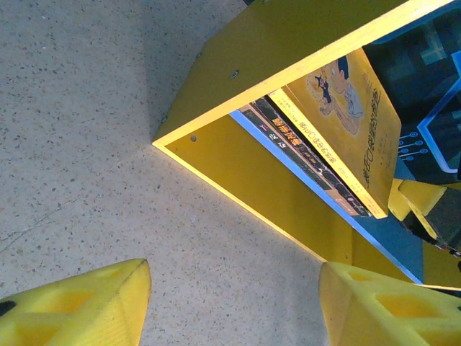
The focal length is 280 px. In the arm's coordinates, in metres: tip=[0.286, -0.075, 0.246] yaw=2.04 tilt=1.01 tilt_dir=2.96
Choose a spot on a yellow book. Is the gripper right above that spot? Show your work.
Yellow book: at (338, 104)
Spot straight below the gripper: (60, 256)
Error right in the image ≈ 0.181 m
Error up in the image ≈ 0.147 m
Image right, in the arm's axes = (cos(yaw), sin(yaw)) = (cos(2.04), sin(2.04)) = (-0.452, 0.892)
Image up, in the arm's axes = (-sin(yaw), cos(yaw)) = (-0.892, -0.452)
Move = error right × image right + error up × image up = 0.181 × (-0.452, 0.892) + 0.147 × (-0.892, -0.452) = (-0.213, 0.095) m
New position = tip + move = (0.286, -0.075) + (-0.213, 0.095) = (0.073, 0.020) m
Length of the move = √((-0.213)² + 0.095²) = 0.233 m
Lined up (within 0.02 m)? 0.233 ≥ 0.02, so no
